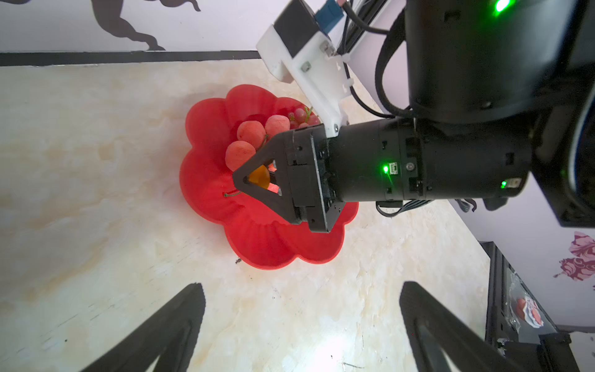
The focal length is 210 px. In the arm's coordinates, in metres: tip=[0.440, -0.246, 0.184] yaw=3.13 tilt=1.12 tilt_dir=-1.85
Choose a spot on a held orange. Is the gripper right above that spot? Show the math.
Held orange: pixel (259, 176)
Going straight down, the gripper lands at: (222, 313)
Gap right in the image ≈ -0.005 m (measured in the arm's xy plane; from this camera angle, the point appears right of the landing spot)
Gap up in the image ≈ 0.098 m
Image right, in the arm's axes = (cos(yaw), sin(yaw)) = (cos(3.13), sin(3.13)) = (-1.000, 0.012)
Image up, in the arm's axes = (-sin(yaw), cos(yaw)) = (-0.012, -1.000)
Move = gap right × image right + gap up × image up = -0.005 × (-1.000, 0.012) + 0.098 × (-0.012, -1.000) = (0.004, -0.098) m
New position = tip + move = (0.440, -0.246) + (0.004, -0.098) = (0.444, -0.344) m
Distance to move = √(0.004² + (-0.098)²) = 0.098 m
Lined up (within 0.02 m)? 0.098 ≥ 0.02, so no
